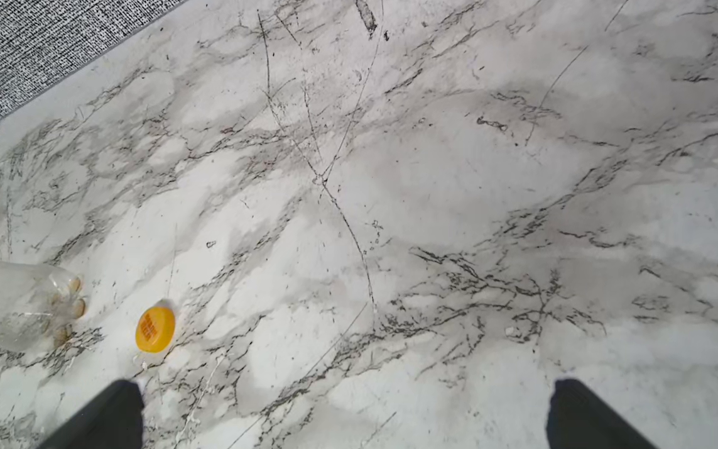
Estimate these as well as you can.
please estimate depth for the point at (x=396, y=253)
roughly 255 mm
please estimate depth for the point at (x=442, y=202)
roughly 251 mm
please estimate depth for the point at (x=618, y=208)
roughly 212 mm
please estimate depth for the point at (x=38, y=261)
roughly 406 mm
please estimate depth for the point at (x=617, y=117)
roughly 222 mm
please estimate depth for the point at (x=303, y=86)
roughly 327 mm
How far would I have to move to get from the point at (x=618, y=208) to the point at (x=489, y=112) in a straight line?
roughly 85 mm
